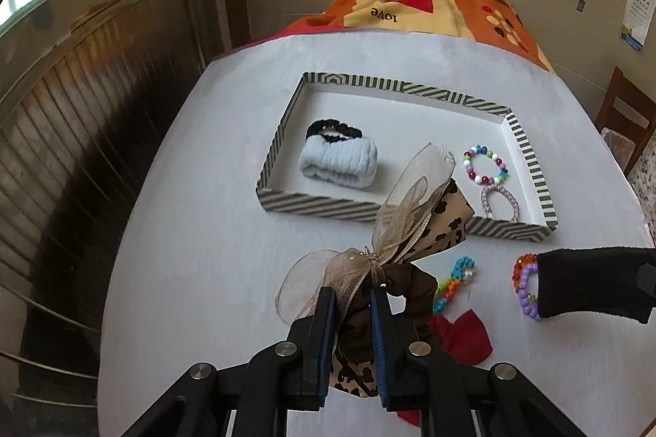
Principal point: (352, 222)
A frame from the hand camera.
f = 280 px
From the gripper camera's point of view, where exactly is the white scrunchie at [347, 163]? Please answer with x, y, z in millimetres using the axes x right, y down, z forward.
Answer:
(-6, -58, 270)
